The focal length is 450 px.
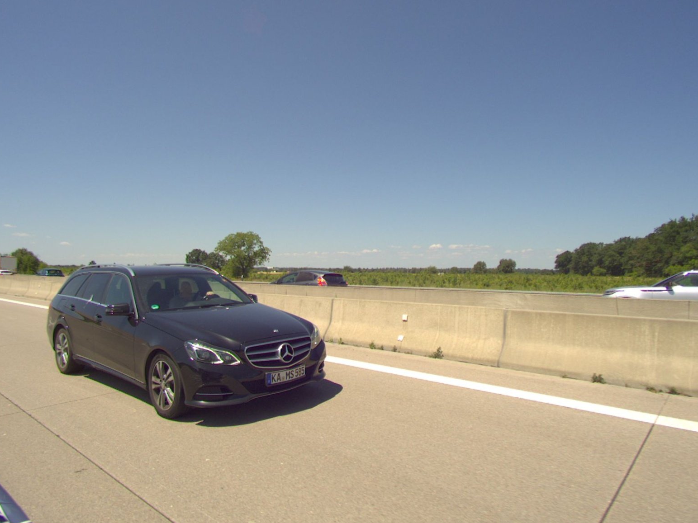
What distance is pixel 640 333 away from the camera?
5.60m

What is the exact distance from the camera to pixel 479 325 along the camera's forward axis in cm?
690

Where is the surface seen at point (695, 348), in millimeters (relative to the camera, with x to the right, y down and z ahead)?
(3967, 971, 5217)

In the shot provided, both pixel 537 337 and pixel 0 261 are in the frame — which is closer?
pixel 537 337

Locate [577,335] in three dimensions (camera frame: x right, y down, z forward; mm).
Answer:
(3032, 956, 6022)

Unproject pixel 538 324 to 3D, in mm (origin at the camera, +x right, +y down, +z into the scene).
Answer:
(2654, 860, 6361)

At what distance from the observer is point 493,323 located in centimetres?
677

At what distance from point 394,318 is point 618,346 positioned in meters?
3.42

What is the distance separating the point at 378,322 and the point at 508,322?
7.71ft

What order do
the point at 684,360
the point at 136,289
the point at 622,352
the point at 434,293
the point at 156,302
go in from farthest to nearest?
1. the point at 434,293
2. the point at 136,289
3. the point at 156,302
4. the point at 622,352
5. the point at 684,360

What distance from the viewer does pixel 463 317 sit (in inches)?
280

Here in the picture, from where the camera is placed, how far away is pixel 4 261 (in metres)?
77.3

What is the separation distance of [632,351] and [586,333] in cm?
55

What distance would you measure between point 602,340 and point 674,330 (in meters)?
0.77

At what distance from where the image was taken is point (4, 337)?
9.58m

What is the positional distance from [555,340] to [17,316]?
1527cm

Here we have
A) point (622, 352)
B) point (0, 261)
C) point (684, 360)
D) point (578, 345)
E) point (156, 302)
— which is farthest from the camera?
point (0, 261)

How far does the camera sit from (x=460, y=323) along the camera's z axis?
23.4 feet

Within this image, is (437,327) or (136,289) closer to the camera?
(437,327)

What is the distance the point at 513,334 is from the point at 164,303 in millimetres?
5455

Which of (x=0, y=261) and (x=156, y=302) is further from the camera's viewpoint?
(x=0, y=261)

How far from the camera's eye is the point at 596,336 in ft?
19.2

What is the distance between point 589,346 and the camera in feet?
19.4
